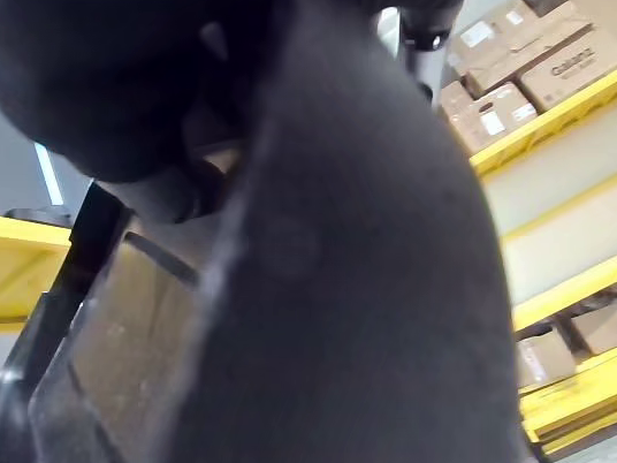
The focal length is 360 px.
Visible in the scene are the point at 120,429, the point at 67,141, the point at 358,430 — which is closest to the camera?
the point at 358,430

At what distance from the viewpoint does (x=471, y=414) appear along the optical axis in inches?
2.66

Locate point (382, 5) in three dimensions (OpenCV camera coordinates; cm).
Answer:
(1.8, -5.5, 8.9)

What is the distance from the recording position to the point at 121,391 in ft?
0.49

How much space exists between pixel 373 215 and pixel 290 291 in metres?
0.02

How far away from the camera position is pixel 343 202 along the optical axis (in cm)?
6.5

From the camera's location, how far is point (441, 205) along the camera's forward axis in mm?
70

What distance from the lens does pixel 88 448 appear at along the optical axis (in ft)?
0.48

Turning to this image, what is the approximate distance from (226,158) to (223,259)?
0.127 feet

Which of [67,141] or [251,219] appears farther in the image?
[67,141]

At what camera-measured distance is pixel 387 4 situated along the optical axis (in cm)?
8.9

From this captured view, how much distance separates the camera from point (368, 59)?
0.263 feet

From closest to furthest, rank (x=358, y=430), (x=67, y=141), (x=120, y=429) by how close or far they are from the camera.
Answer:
(x=358, y=430) < (x=67, y=141) < (x=120, y=429)

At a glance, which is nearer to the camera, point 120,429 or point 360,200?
point 360,200

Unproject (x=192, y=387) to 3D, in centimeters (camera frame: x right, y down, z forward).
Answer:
(-1.9, 2.6, 6.0)

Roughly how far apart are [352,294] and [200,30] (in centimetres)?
6.1

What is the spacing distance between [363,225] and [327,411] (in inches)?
1.31

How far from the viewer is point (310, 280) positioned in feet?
0.21

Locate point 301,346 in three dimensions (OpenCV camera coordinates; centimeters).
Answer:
(-0.1, 2.0, 6.4)

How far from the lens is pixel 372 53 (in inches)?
3.20

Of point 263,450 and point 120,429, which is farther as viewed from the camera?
point 120,429

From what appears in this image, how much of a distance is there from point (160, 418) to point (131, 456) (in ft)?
0.34
